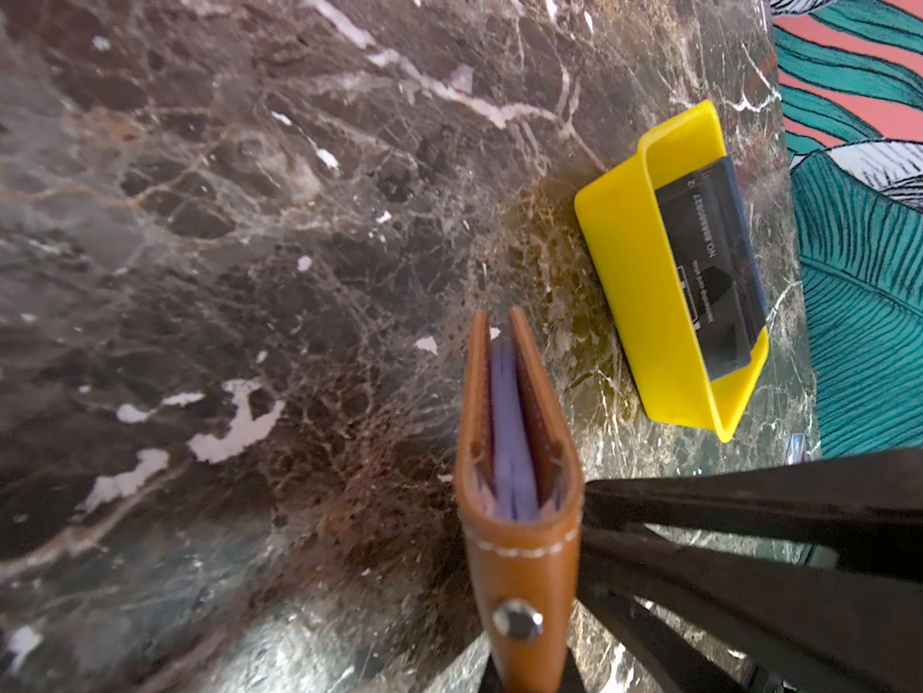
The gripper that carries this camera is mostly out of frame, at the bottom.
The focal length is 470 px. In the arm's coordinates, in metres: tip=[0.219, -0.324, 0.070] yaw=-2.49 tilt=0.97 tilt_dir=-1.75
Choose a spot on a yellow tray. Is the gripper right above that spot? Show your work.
Yellow tray: pixel (627, 275)
Where the gripper would land: (376, 613)
Offset right in the picture: about 0.102 m
Offset up in the picture: about 0.115 m
Picture right, in the arm's axes = (cos(yaw), sin(yaw)) = (cos(-2.49), sin(-2.49)) = (-0.795, -0.606)
Picture up, in the arm's axes = (-sin(yaw), cos(yaw)) = (0.606, -0.795)
Move = offset right * picture right + offset up * picture up = 0.102 * (-0.795, -0.606) + 0.115 * (0.606, -0.795) = (-0.011, -0.153) m
Target = tip + move = (0.219, -0.324) + (-0.011, -0.153) = (0.208, -0.477) m
Distance to move = sqrt((-0.011)^2 + (-0.153)^2) = 0.153 m
Lined up (within 0.02 m)? 0.153 >= 0.02, so no
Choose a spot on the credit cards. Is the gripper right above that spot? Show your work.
Credit cards: pixel (714, 266)
Where the gripper would land: (376, 613)
Offset right in the picture: about 0.138 m
Offset up in the picture: about 0.123 m
Picture right, in the arm's axes = (cos(yaw), sin(yaw)) = (cos(-2.49), sin(-2.49)) = (-0.795, -0.606)
Picture up, in the arm's axes = (-sin(yaw), cos(yaw)) = (0.606, -0.795)
Move = offset right * picture right + offset up * picture up = 0.138 * (-0.795, -0.606) + 0.123 * (0.606, -0.795) = (-0.035, -0.181) m
Target = tip + move = (0.219, -0.324) + (-0.035, -0.181) = (0.184, -0.505) m
Distance to move = sqrt((-0.035)^2 + (-0.181)^2) = 0.184 m
Lined up (within 0.02 m)? 0.184 >= 0.02, so no
